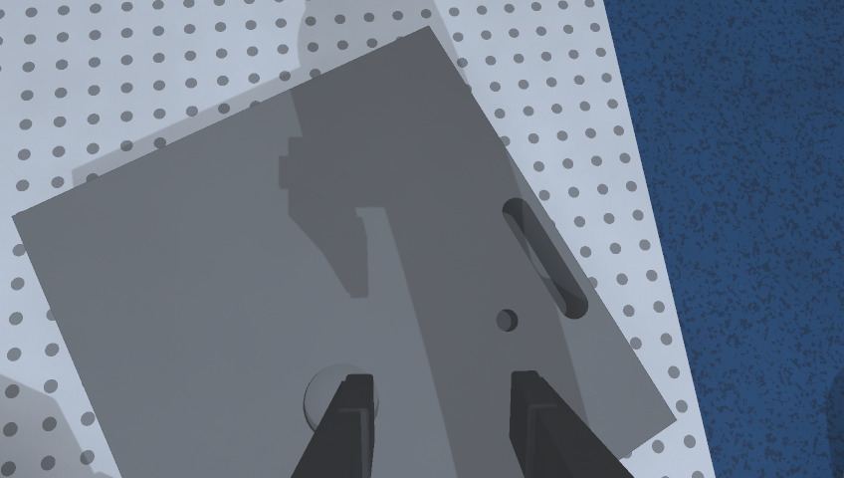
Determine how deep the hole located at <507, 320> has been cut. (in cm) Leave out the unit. 1.1
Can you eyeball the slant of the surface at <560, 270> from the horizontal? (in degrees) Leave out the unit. 90
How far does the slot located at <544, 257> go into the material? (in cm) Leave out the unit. 2.5
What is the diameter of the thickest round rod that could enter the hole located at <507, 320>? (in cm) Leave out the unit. 0.9
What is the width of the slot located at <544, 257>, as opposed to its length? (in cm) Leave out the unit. 1.3
